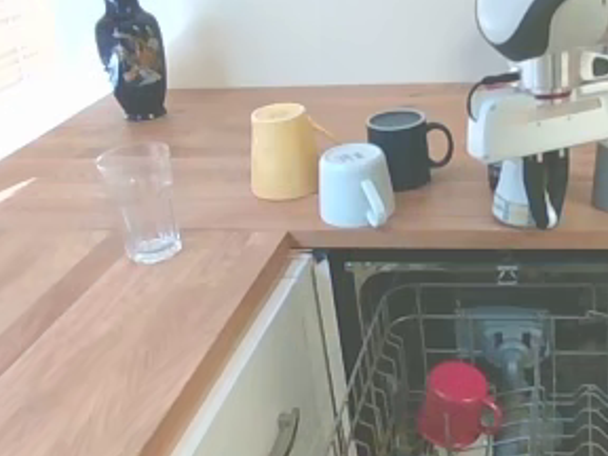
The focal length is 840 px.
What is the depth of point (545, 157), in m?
0.993
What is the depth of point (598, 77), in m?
0.975
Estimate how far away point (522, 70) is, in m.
0.943
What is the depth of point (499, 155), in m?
0.952
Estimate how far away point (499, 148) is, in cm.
95.0
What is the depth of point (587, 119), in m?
1.001
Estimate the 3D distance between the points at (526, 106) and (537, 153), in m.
0.062
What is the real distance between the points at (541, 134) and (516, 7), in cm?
21.7
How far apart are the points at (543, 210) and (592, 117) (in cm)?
12.5
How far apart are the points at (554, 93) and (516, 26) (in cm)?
17.4
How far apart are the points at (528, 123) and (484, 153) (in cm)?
6.6
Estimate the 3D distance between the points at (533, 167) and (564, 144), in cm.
4.7
